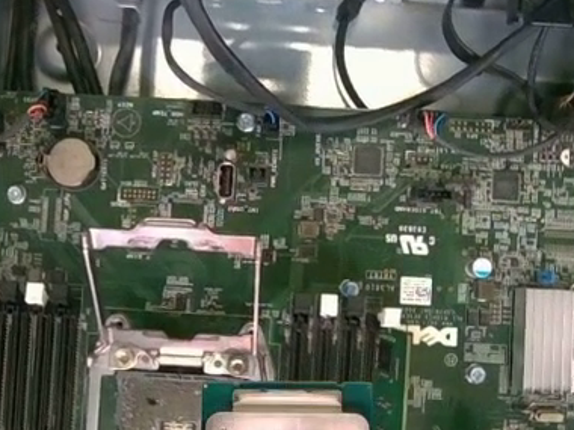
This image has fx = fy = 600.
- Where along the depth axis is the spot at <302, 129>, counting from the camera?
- 9.4 inches
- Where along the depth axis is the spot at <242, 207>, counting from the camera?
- 9.8 inches
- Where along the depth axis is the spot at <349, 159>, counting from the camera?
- 10.0 inches
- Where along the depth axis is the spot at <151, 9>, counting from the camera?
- 10.6 inches
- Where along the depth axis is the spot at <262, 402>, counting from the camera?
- 6.2 inches
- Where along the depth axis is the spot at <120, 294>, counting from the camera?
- 9.6 inches
